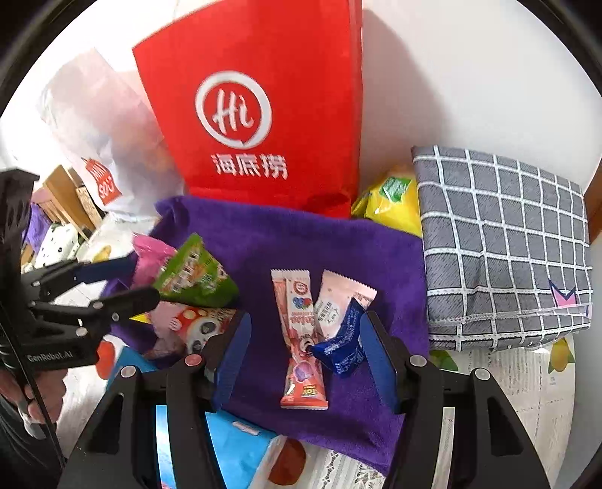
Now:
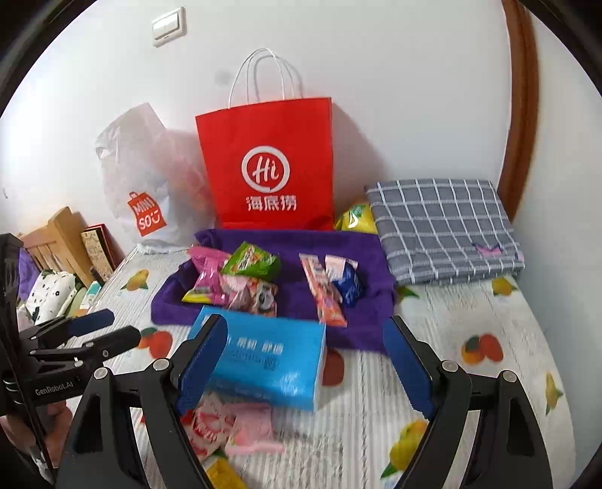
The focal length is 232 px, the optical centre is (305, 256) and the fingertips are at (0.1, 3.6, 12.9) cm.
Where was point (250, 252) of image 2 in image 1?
[191, 262]
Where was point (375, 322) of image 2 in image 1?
[373, 413]
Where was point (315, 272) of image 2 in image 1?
[293, 310]
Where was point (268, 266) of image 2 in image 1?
[211, 295]
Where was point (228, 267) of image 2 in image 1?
[162, 281]
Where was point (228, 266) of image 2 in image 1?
[162, 279]
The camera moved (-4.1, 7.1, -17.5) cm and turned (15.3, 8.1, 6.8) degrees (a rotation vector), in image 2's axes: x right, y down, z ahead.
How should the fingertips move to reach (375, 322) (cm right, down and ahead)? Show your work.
In image 1: (373, 413)
Lens distortion: too large to triangulate
Depth by eye ≈ 28.0 cm
Right of the camera ≈ 8.9 cm
Down from the camera ≈ 8.5 cm
From the fingertips = (right, down, depth) − fingertips = (8.9, 8.5, 28.0) − (0.1, 3.6, 12.9) = (8.8, 4.9, 15.1) cm
Is that point where the fingertips would close? no
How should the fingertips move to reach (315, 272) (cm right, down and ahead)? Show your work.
In image 1: (293, 310)
Lens distortion: small
With the camera's turn undone = (293, 310) rotated by (-15.3, -8.1, -6.8) degrees = (268, 386)
Shift in y = 386 − 272 = 114 px
Pixels from centre = 386 − 256 = 130 px
Depth = (focal length × move down − pixels from centre × move ahead) / shift = (232 × 7.1 − 130 × (-17.5)) / 114 = (1647.2 − (-2275)) / 114 = 3922.2 / 114 = 34.4 cm
Right of the camera = (x − centre x) × depth / focal length = (315 − 305) × 34.4 / 232 = 1.5 cm
Down from the camera = (y − centre y) × depth / focal length = (272 − 256) × 34.4 / 232 = 2.4 cm
From the fingertips = (right, down, depth) − fingertips = (1.5, 2.4, 34.4) − (0.1, 3.6, 12.9) = (1.4, -1.2, 21.5) cm
Is that point where the fingertips would close? no
